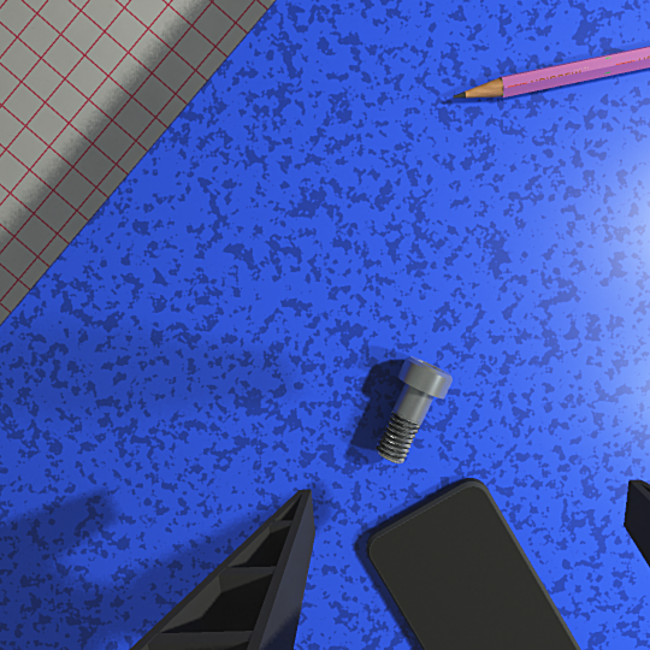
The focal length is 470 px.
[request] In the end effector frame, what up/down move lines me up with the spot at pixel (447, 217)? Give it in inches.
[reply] up: 3.1
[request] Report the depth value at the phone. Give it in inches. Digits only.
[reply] 9.2
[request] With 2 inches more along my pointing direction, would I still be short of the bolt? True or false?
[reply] True
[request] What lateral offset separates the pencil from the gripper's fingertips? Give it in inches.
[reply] right: 3.0
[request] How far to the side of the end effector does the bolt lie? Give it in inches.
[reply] left: 0.5
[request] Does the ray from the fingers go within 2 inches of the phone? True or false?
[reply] False
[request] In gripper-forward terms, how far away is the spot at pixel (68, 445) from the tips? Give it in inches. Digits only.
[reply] 3.7
